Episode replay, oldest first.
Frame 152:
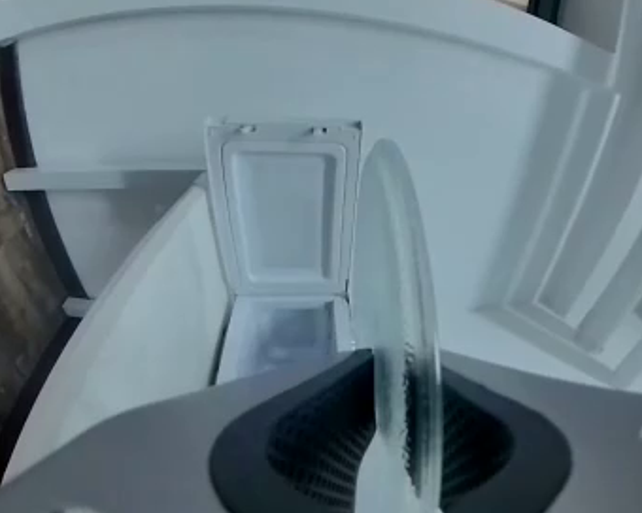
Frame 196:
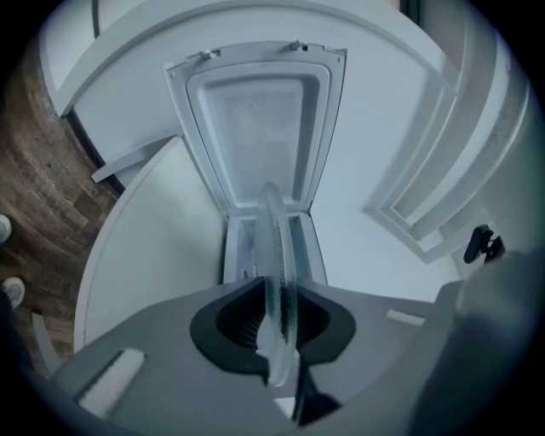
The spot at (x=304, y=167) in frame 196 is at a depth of 23.9 centimeters.
